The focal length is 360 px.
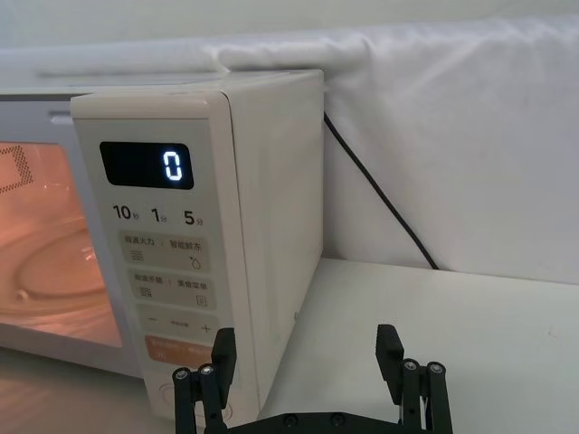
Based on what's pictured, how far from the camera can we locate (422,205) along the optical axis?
45.4 centimetres

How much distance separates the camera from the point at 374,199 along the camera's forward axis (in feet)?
1.552

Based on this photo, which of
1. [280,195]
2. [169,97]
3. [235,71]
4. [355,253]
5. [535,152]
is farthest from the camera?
[355,253]

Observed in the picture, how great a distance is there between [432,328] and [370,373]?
98 millimetres

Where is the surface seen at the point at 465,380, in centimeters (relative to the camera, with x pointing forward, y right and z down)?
(32.0, 15.7, 14.3)

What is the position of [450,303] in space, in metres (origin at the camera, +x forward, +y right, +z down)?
(0.422, 0.189, 0.096)

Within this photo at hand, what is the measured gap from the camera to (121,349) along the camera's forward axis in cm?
29.5

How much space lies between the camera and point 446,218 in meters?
0.452

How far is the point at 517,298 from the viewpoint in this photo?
425mm

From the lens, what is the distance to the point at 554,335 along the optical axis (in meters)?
0.366

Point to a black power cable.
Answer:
(383, 197)

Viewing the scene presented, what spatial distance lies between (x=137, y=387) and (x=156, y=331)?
0.125 meters

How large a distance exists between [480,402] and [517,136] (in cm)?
27.5

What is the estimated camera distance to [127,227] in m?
0.206

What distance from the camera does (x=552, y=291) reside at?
17.05 inches

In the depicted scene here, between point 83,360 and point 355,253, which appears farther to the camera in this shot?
point 355,253

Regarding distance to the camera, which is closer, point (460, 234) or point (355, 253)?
point (460, 234)

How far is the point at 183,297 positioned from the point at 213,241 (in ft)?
0.159
